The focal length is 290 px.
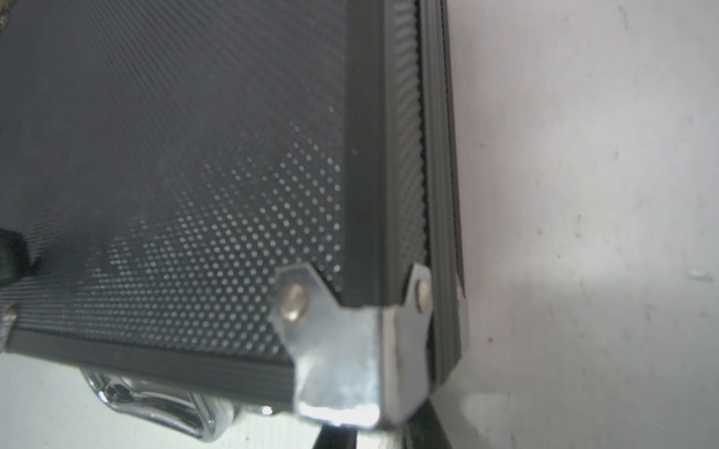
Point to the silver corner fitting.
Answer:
(345, 350)

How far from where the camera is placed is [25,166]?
0.13 meters

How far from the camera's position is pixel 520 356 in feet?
0.28

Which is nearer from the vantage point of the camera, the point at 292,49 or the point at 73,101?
the point at 292,49

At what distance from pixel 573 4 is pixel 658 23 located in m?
0.02

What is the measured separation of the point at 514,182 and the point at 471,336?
1.88 inches

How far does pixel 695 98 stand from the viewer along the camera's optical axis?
0.08 m

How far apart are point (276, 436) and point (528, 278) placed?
11.0cm

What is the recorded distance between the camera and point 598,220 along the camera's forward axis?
0.08 meters

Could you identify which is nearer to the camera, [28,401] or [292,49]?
[292,49]

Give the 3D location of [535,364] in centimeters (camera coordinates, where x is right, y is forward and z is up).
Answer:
(5.0, 8.4, -3.7)

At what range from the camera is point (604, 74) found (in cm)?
8.7

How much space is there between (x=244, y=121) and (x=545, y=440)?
0.365ft

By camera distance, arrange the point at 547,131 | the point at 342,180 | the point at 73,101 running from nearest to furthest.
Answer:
the point at 342,180 < the point at 547,131 < the point at 73,101

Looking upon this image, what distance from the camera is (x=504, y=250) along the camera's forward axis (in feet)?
0.30

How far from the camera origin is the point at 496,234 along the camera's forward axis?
93mm

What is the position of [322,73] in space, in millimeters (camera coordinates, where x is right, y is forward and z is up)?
(-8, 61, 30)

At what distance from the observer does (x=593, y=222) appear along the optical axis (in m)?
0.08
